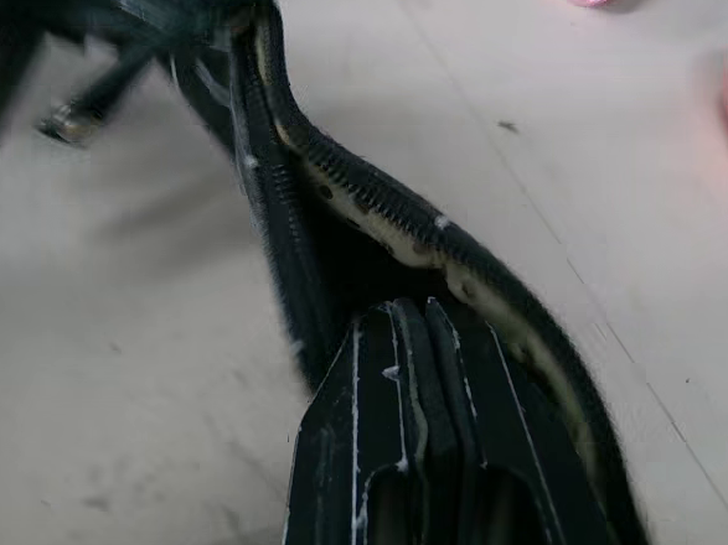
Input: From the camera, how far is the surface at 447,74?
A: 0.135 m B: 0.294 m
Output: B
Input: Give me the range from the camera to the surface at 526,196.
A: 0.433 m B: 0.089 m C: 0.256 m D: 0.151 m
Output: C
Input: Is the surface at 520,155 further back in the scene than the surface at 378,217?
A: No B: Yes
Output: B
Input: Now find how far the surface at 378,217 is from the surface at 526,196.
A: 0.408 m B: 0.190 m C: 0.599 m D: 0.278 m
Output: B
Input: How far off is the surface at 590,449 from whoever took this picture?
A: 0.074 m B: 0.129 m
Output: A
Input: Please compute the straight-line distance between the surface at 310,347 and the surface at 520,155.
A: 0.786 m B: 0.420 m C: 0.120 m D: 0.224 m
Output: D
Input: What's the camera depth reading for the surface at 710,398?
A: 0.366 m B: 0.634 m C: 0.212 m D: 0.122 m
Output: C
